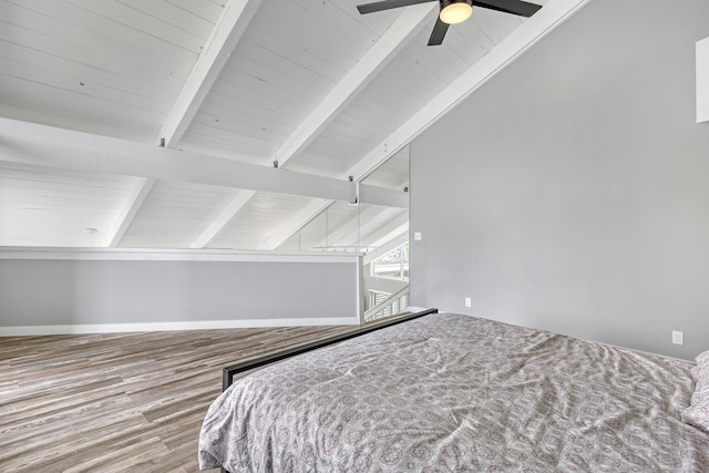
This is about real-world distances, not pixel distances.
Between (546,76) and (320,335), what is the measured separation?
3645mm

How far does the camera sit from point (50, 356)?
283 centimetres

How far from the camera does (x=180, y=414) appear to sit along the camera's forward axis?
191 cm

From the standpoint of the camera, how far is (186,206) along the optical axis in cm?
462

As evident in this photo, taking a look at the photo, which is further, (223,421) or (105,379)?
(105,379)

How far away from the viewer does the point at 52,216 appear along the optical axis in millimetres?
3949

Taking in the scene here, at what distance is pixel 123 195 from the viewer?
3998 mm

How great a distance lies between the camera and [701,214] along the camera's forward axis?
244 centimetres

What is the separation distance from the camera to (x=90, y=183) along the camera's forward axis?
144 inches

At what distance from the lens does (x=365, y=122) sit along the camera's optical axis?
13.9 ft

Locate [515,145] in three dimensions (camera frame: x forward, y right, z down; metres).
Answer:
(3.52, 1.76, -0.99)

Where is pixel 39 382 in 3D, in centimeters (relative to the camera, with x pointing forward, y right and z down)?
(231, -226, 105)

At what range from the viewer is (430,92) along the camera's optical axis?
402 centimetres

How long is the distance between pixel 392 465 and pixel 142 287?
3.86 metres

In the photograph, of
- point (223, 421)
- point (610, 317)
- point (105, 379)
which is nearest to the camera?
point (223, 421)

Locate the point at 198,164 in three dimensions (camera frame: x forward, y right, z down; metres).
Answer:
(3.57, -1.72, -0.80)

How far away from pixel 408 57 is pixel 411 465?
365cm

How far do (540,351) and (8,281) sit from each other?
15.9ft

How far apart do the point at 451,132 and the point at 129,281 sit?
425 centimetres

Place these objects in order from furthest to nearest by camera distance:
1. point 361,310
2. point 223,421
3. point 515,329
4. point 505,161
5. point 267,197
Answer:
point 267,197 > point 361,310 > point 505,161 > point 515,329 > point 223,421

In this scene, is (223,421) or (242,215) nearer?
(223,421)

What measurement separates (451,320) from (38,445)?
228cm

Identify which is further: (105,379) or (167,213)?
(167,213)
